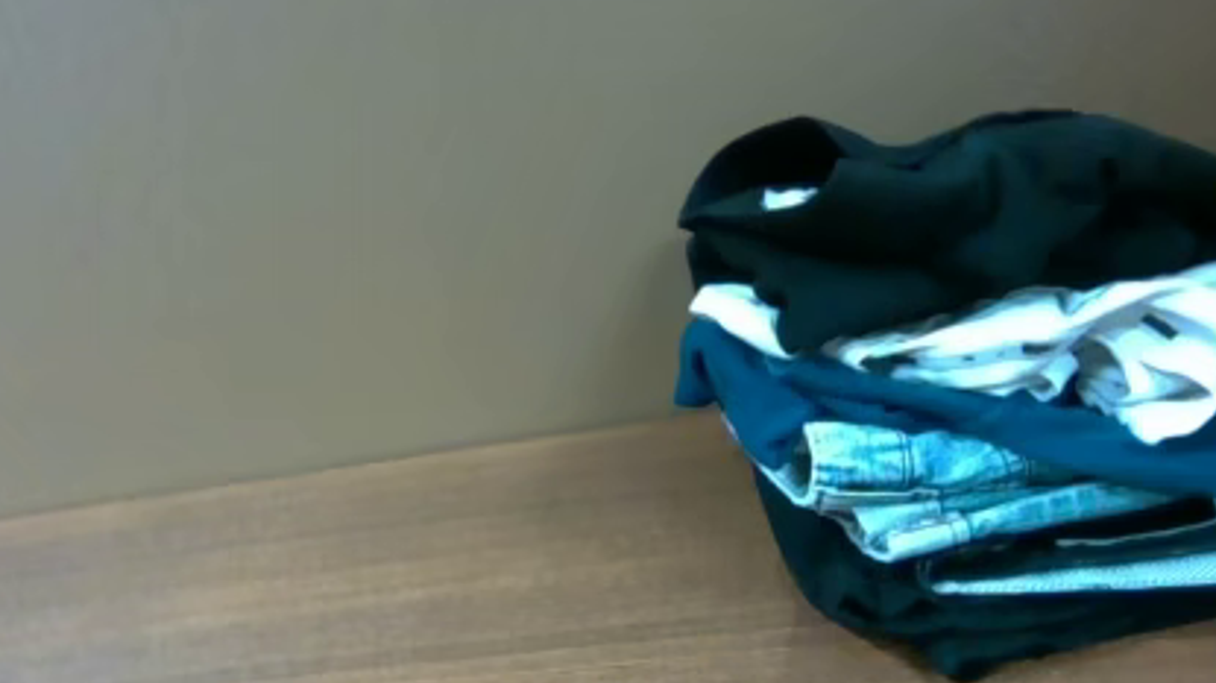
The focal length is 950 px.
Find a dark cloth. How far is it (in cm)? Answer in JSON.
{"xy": [1050, 197], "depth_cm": 38.8}
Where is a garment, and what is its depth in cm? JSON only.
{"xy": [1161, 344], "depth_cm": 36.6}
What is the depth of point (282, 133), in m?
0.546
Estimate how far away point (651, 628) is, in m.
0.432
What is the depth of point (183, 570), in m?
0.565
